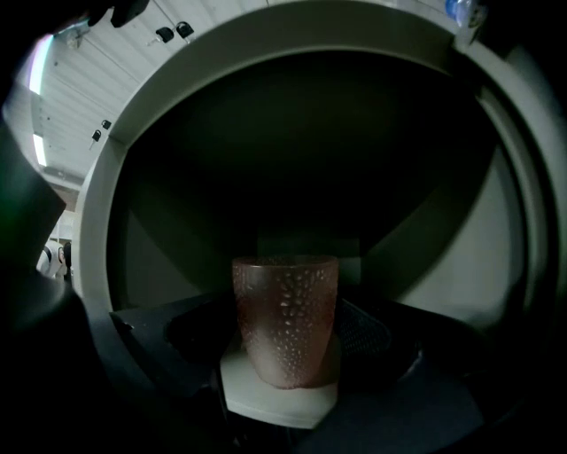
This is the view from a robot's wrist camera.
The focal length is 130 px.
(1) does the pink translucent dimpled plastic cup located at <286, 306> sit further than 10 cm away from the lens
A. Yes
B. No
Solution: B
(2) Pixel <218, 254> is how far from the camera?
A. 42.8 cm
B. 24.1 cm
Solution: B
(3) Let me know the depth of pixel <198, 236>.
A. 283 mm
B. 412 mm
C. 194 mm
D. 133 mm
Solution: C
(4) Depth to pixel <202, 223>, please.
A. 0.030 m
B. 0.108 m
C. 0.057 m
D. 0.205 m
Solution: D
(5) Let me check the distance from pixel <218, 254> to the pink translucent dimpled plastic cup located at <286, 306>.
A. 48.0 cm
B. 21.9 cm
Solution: B
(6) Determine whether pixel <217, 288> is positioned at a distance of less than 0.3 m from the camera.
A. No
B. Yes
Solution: B
